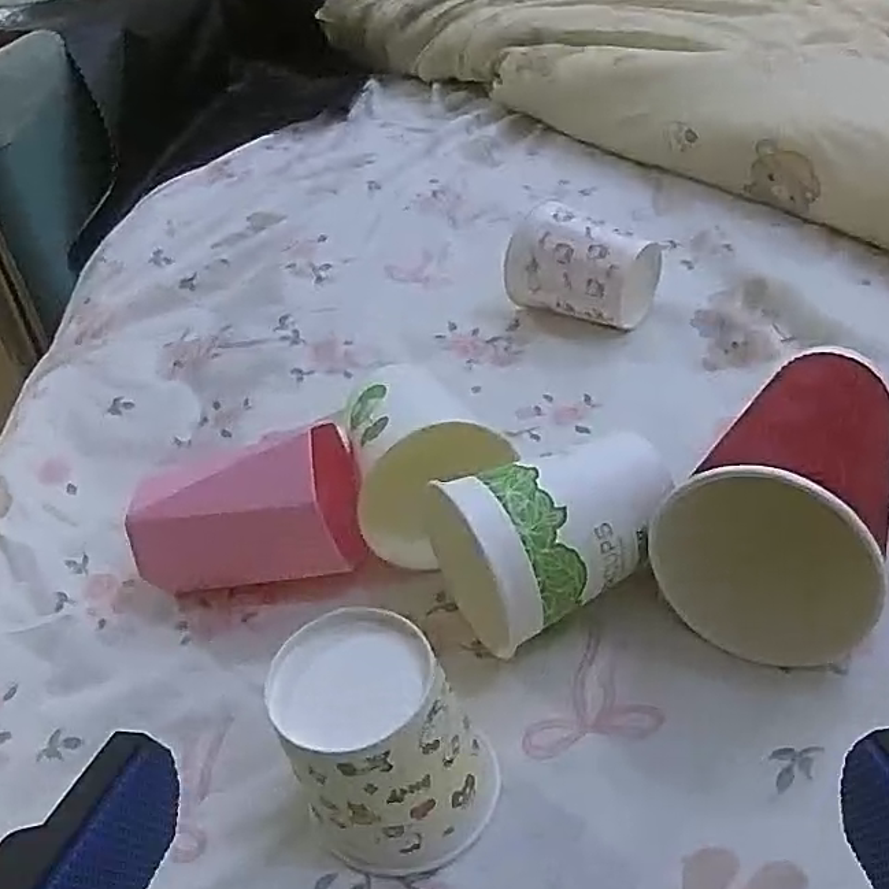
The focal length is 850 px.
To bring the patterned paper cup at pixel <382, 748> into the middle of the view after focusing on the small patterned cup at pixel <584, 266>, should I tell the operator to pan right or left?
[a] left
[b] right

a

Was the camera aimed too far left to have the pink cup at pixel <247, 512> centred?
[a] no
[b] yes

a

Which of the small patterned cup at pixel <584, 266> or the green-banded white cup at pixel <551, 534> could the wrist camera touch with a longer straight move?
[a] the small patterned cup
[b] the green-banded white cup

a

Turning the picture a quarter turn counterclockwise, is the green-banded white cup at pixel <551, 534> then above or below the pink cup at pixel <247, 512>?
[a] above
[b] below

a

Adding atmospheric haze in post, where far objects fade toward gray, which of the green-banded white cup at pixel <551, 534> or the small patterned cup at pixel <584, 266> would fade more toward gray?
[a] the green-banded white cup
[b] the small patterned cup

b

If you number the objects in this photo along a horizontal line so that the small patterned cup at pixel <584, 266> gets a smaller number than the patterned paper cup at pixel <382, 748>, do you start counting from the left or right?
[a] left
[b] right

b

